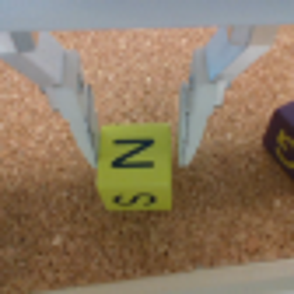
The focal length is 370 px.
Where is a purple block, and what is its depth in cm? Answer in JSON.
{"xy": [281, 134], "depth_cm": 18.9}
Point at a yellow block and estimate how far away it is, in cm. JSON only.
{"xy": [138, 169], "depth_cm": 17.2}
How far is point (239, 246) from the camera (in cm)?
18.5
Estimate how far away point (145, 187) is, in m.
0.170
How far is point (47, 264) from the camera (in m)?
0.187
